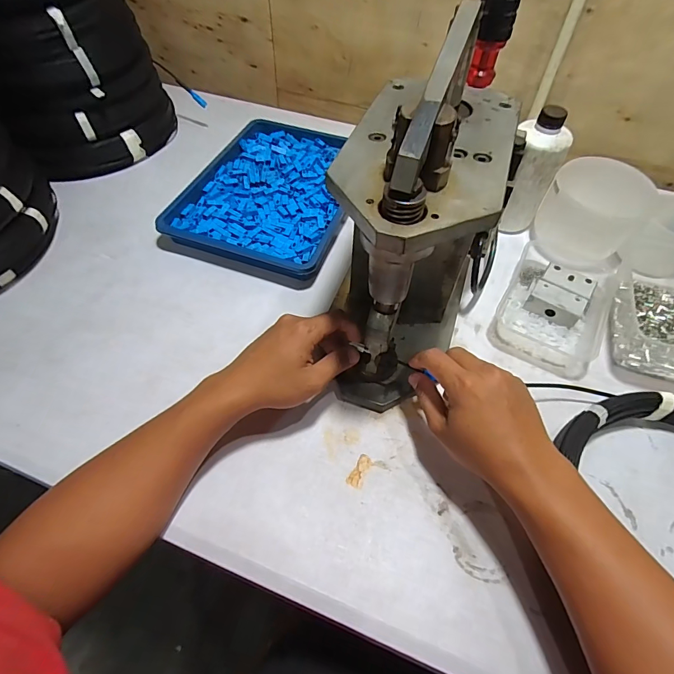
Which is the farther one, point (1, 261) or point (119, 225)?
point (119, 225)

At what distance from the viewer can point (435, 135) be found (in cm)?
26.2

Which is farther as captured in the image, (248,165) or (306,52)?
(306,52)

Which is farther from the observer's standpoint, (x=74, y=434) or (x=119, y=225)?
(x=119, y=225)

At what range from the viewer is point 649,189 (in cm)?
49.2

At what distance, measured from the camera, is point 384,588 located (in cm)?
32.9

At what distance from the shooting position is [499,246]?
58.6 cm

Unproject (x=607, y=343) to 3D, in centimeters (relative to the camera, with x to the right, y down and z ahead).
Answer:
(33.2, 0.8, 48.1)

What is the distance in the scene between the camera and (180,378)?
0.446 meters

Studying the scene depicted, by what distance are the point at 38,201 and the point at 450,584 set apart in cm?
66.0

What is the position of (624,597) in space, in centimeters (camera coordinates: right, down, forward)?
(17.9, 16.2, 24.4)

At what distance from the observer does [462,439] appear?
320mm

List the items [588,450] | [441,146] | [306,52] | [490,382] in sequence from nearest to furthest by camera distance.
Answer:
[441,146] → [490,382] → [588,450] → [306,52]

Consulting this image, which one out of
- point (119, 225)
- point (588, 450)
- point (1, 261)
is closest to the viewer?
point (588, 450)

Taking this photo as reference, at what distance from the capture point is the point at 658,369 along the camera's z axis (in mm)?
457

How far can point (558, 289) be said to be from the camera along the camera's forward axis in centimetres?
49.7

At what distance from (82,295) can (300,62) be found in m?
0.663

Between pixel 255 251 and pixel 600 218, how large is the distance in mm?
461

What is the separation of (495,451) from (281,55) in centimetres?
89.1

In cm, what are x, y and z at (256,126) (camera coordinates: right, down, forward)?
(-14.3, -37.4, 69.7)

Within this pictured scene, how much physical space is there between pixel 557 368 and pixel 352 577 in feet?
1.076

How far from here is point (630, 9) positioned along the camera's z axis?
0.597 meters

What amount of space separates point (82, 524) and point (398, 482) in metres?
0.265
